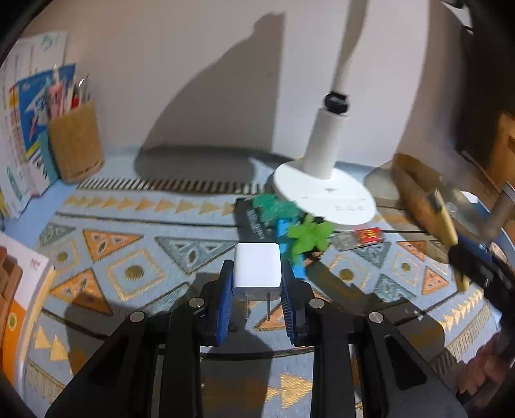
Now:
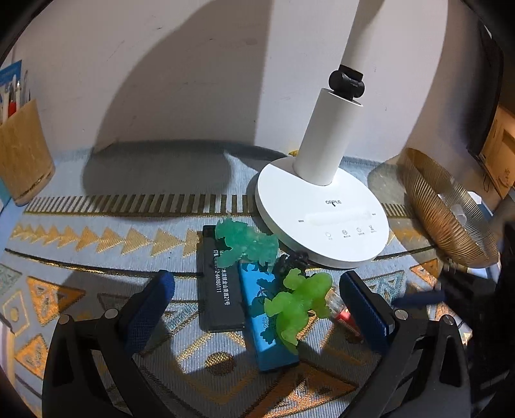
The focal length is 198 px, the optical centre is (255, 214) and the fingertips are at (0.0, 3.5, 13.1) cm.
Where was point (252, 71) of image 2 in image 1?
[269, 97]
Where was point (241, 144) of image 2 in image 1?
[261, 151]
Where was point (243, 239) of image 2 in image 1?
[273, 204]
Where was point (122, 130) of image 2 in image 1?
[168, 135]
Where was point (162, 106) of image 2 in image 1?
[202, 119]
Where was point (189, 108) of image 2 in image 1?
[223, 122]
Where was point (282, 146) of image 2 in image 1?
[292, 153]
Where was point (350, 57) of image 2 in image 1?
[338, 84]
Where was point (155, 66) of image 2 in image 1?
[197, 89]
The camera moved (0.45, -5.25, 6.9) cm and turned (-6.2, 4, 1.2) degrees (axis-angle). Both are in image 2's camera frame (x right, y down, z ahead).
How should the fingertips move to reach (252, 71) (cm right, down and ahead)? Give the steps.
Match in image 1: (269, 97)
Lens distortion: too large to triangulate
Estimated depth ~ 18.2 cm
Right of the camera ~ -0.3 cm
Down from the camera ~ -16.2 cm
From the fingertips = (right, down, depth) - fingertips = (-0.3, -16.2, 18.2) - (0.0, 3.5, 13.1) = (-0.3, -19.7, 5.1) cm
Would closing now pinch that exact spot? no
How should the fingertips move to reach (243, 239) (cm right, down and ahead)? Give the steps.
Match in image 1: (273, 204)
Lens distortion: small
Without the rotation = (273, 204) rotated by (6.2, -4, -1.2) degrees = (259, 182)
Disparity in y = 182 - 239 = -57 px
Pixels from centre = 182 - 214 = -32 px
Depth = (focal length * move down - pixels from centre * move ahead) / disparity = (198 * (-5.25) - (-32) * 6.9) / (-57) = (-1039.5 - (-220.8)) / (-57) = -818.7 / (-57) = 14.4 cm
Right of the camera = (x - centre x) * depth / focal length = (243 - 255) * 14.4 / 198 = -0.9 cm
Down from the camera = (y - centre y) * depth / focal length = (239 - 214) * 14.4 / 198 = 1.8 cm
From the fingertips = (right, down, depth) - fingertips = (-0.9, 1.8, 14.4) - (0.0, 3.5, 13.1) = (-0.9, -1.7, 1.3) cm
Would closing now pinch that exact spot? no
